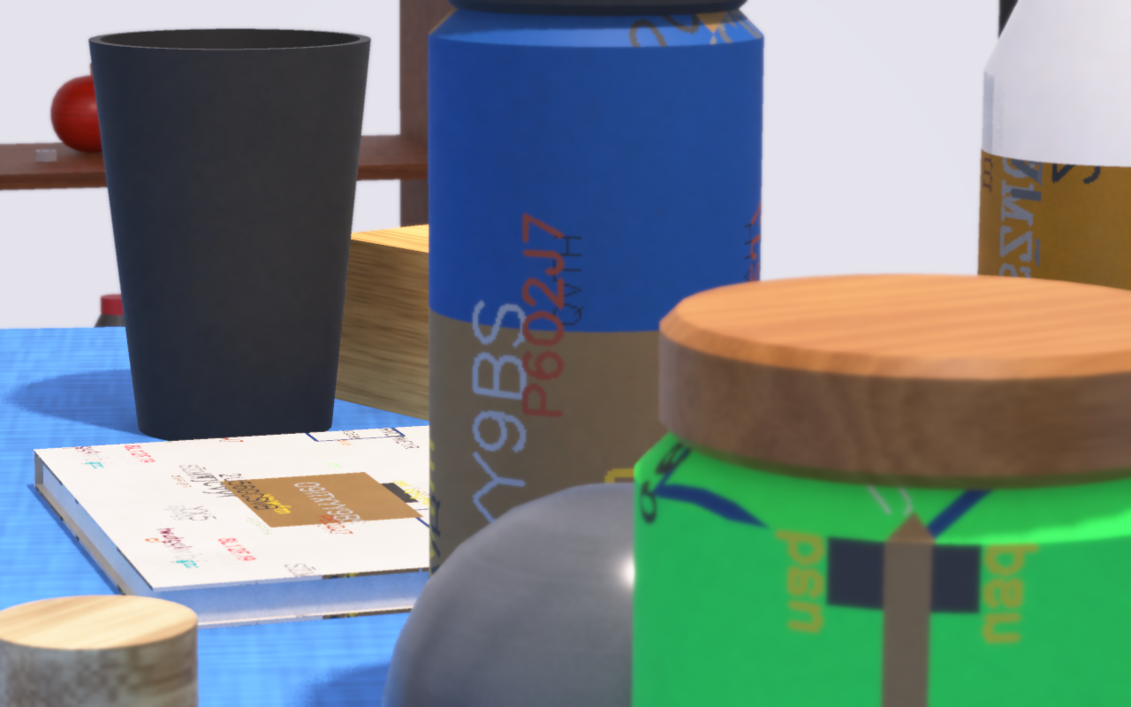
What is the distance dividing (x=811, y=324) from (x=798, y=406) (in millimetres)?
19

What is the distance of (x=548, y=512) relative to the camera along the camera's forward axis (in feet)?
1.552

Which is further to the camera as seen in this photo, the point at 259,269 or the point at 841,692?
the point at 259,269

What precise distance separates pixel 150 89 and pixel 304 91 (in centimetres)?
4.1

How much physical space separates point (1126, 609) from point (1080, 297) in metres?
0.052

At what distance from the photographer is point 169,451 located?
812 millimetres

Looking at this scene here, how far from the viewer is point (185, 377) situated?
0.866m

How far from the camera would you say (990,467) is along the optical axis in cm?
35.5

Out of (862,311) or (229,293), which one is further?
(229,293)

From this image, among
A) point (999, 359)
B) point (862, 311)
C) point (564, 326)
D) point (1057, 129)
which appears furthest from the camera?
point (1057, 129)

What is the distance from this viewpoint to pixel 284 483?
30.50 inches

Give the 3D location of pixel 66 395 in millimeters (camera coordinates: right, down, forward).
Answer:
(-146, 12, 939)

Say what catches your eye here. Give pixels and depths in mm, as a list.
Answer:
- cup (231,220): 852 mm

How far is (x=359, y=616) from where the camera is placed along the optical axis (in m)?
0.689

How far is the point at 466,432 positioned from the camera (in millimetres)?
578

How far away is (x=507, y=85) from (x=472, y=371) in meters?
0.053

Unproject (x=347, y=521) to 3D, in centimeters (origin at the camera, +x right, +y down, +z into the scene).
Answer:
(-5.0, 3.9, 73.5)

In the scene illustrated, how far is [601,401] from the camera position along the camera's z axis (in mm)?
566
